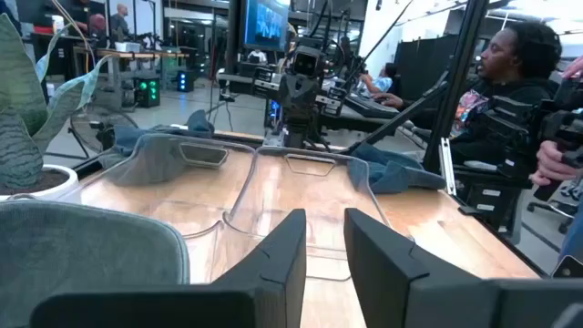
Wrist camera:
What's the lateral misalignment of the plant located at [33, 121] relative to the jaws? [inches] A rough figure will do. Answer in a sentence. The side offset from the fingertips to the plant located at [33, 121] works out to 11 in to the left.
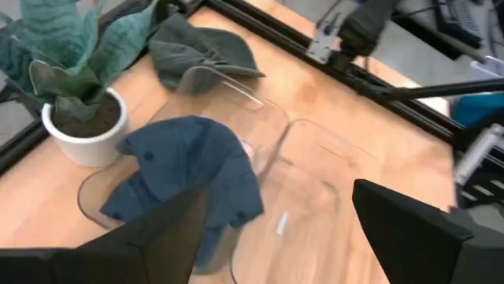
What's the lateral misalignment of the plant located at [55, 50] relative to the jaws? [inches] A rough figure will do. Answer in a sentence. The side offset from the fingertips to the plant located at [55, 50] works out to 9 in to the left.
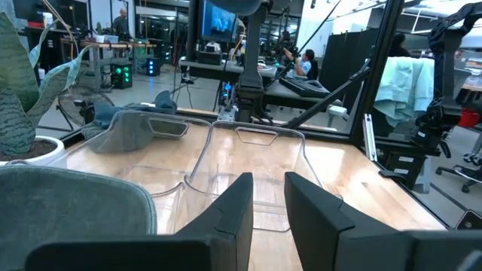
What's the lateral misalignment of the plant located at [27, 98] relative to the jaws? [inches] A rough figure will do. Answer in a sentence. The side offset from the fingertips to the plant located at [27, 98] works out to 11 in to the left.
